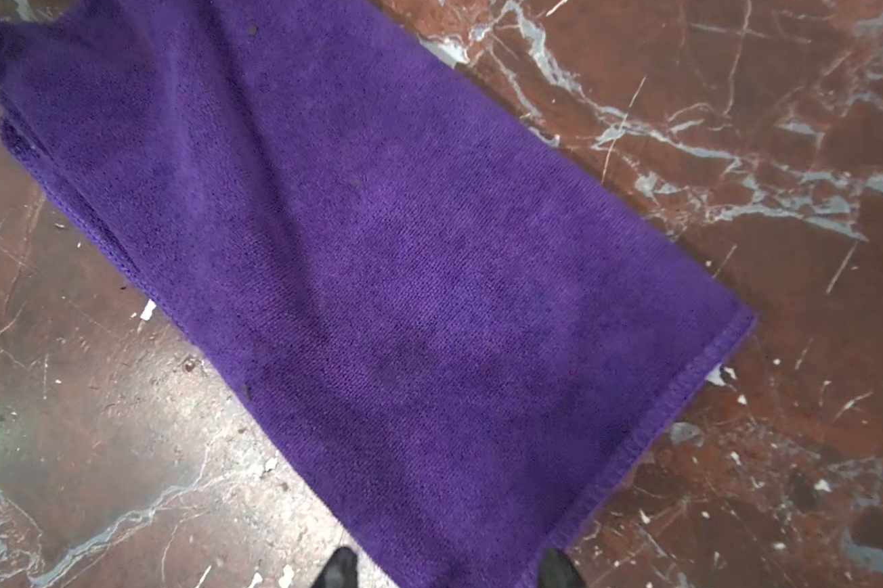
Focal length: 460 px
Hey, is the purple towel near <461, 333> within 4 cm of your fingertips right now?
no
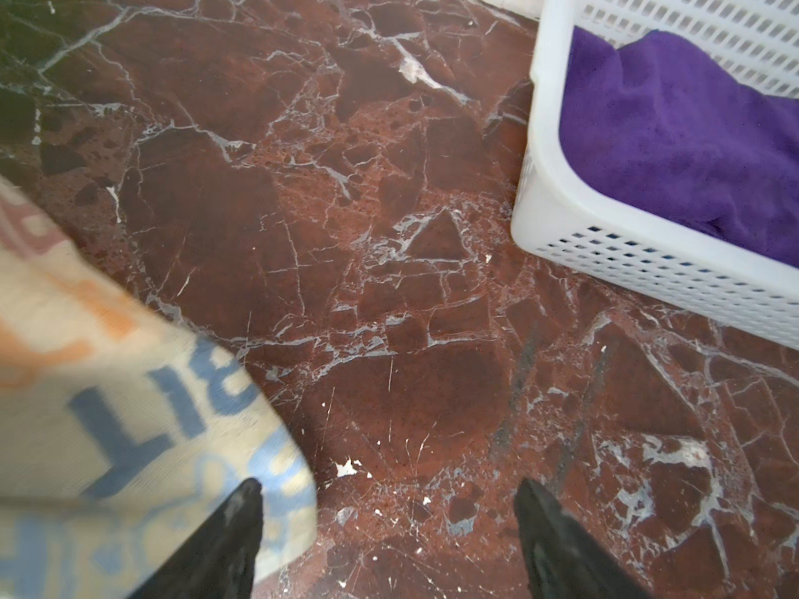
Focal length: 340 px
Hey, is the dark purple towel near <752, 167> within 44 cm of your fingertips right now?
yes
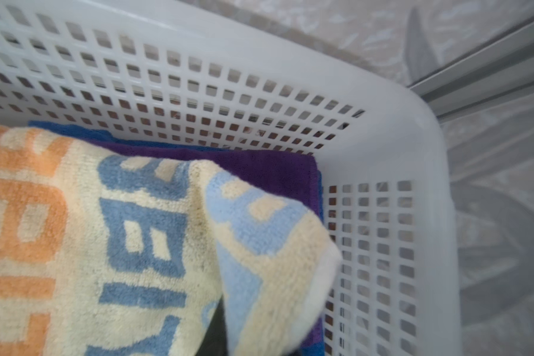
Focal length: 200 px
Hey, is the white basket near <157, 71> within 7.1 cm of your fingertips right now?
no
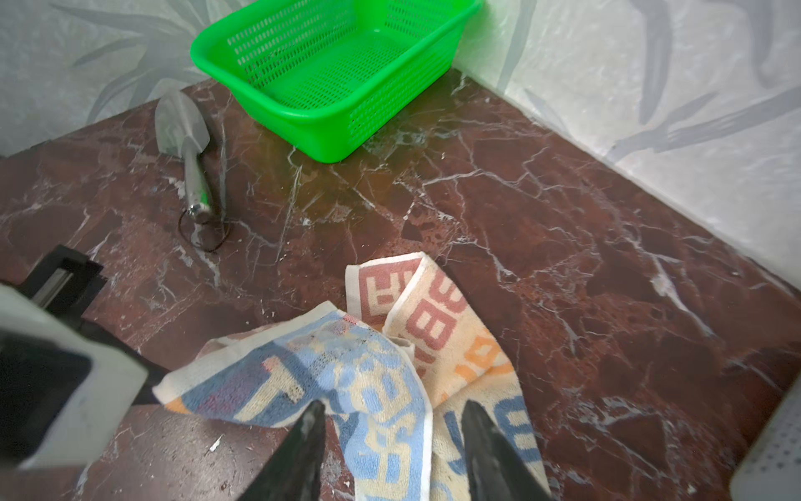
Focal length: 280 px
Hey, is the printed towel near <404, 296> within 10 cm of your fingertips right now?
no
